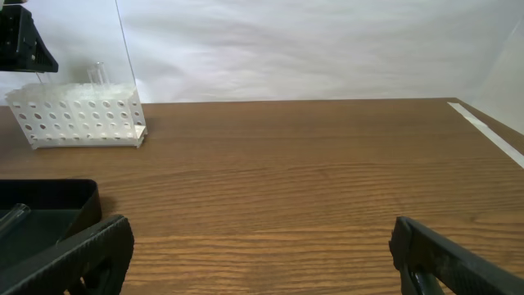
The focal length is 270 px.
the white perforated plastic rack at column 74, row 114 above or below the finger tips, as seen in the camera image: above
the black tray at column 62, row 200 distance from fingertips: 0.340 metres
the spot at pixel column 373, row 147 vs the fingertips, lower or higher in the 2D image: higher
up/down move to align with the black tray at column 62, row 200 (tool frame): down: 0.138 metres
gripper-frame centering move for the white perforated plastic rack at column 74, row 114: left: 0.303 metres / down: 0.077 metres
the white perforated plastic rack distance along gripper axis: 0.321 metres
